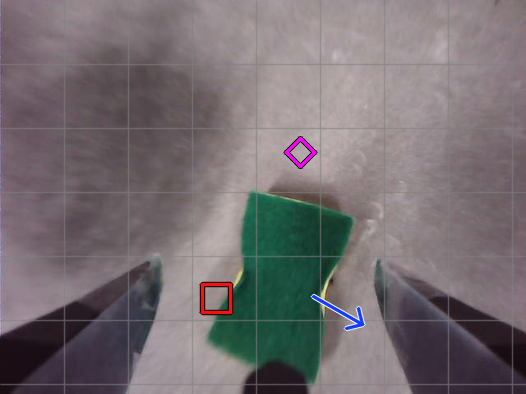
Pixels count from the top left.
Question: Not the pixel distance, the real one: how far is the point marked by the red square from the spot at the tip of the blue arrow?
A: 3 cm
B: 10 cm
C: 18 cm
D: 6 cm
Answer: B

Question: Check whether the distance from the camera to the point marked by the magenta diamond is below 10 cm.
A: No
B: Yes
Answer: A

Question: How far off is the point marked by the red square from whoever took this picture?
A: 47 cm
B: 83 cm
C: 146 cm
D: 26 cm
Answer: D

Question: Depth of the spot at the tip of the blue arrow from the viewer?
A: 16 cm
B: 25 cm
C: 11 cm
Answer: B

